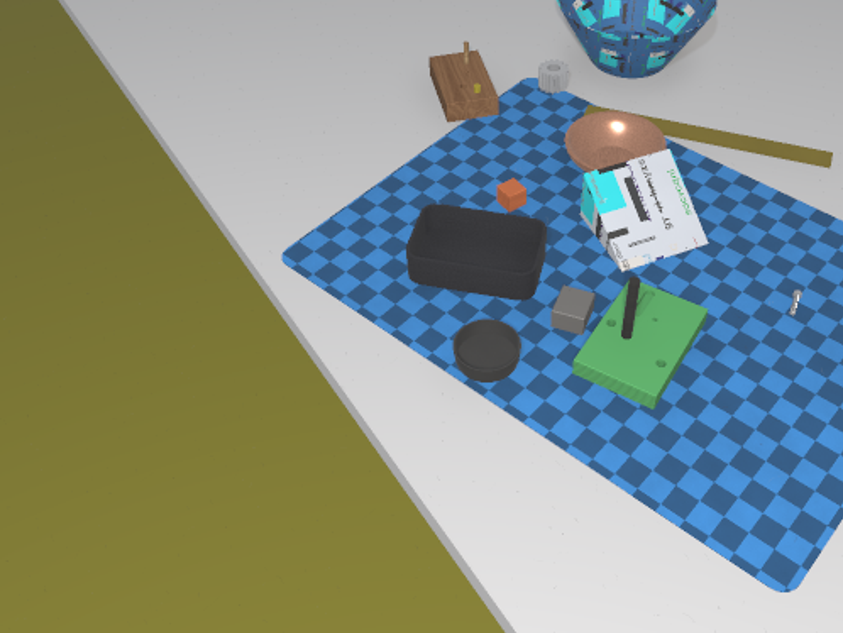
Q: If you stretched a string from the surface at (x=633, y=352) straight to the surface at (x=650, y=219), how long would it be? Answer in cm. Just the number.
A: 16.9
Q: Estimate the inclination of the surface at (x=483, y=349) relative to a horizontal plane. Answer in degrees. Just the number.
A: 0
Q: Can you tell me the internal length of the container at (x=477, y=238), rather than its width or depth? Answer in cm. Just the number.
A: 11.7
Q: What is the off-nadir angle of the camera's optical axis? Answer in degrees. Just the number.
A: 42
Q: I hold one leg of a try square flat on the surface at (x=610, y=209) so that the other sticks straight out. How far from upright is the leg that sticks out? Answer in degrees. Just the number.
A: 31
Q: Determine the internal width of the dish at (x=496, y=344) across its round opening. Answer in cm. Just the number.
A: 5.6
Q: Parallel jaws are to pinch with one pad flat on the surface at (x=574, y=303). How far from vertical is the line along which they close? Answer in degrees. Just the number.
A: 0
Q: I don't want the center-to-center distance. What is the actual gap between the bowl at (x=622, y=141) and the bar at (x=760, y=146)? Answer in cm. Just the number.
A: 2.2
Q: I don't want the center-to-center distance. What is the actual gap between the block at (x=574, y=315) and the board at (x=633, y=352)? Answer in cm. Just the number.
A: 1.2
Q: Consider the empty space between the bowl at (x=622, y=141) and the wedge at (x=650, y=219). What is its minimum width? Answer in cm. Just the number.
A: 0.5
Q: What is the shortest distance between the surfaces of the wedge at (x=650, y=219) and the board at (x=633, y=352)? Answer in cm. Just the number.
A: 2.6
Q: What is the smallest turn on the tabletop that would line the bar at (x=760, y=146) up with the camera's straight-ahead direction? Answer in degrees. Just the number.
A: 65
